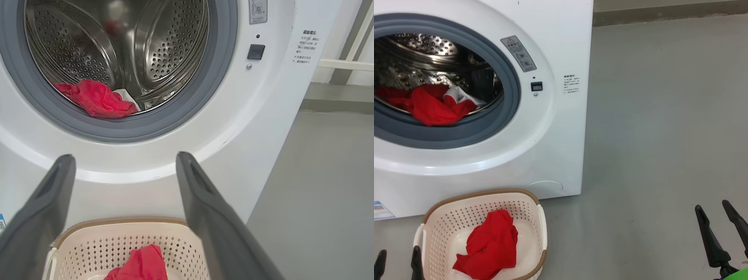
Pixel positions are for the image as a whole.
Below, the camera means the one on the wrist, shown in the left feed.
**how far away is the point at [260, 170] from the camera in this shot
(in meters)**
0.514

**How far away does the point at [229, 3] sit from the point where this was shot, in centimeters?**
35.0

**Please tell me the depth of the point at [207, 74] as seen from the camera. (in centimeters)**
40.0

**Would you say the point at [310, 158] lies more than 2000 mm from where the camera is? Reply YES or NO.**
NO

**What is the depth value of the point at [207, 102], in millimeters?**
430

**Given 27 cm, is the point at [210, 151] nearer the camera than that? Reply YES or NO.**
NO

